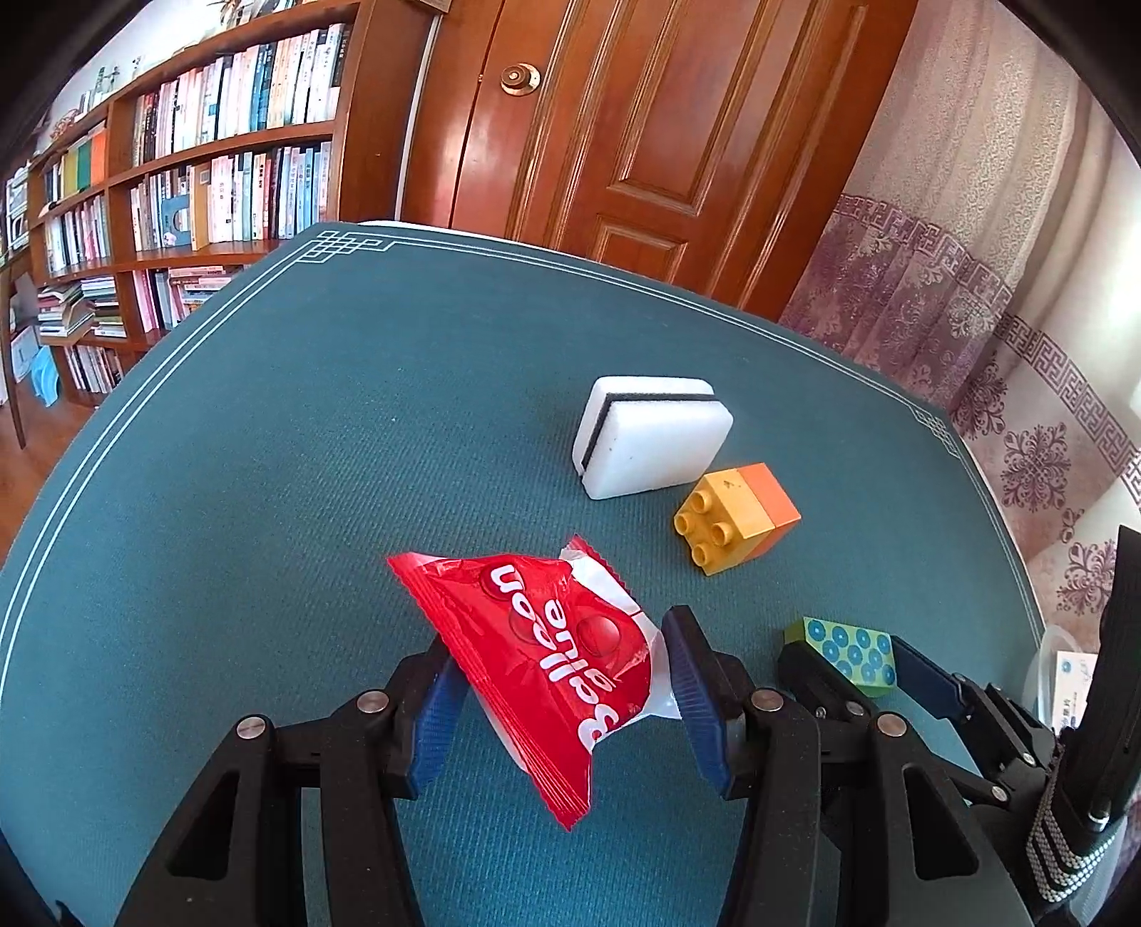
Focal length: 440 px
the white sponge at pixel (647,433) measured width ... 2.6 in
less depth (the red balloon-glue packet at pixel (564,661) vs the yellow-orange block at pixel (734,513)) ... The red balloon-glue packet
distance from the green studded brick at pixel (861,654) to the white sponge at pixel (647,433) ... 5.3 in
